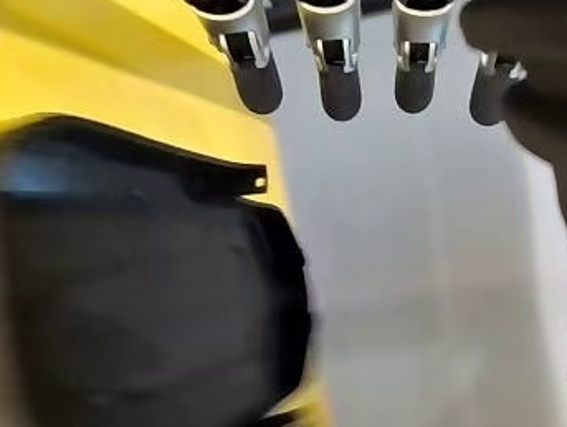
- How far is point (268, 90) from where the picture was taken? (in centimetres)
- Around 18.5 cm
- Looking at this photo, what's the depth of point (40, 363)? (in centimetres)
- Around 20.1 cm
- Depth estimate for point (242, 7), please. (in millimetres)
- Around 150 mm
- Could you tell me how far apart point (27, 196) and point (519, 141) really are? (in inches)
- Around 7.5 in
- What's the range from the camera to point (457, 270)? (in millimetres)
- Around 756 mm
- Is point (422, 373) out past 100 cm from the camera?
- No
